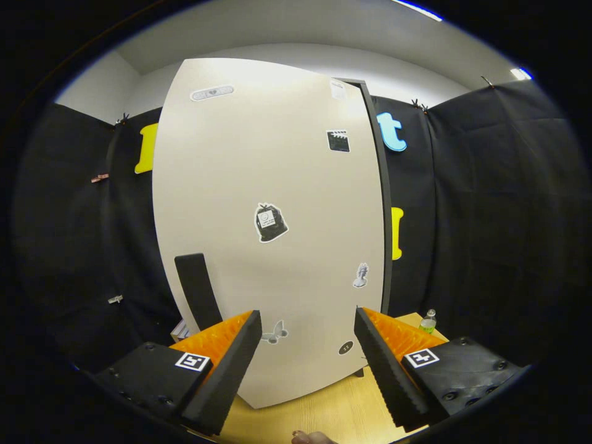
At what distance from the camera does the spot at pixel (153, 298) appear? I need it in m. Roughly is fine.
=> 0.70 meters
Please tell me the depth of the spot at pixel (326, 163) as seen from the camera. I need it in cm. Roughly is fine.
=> 29 centimeters
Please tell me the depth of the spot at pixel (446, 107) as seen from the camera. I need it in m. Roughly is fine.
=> 0.69 meters
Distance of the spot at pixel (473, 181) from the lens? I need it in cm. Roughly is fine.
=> 66 centimeters
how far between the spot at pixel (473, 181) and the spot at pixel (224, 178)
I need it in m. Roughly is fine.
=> 1.04 meters
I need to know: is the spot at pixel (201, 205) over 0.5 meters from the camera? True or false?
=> false
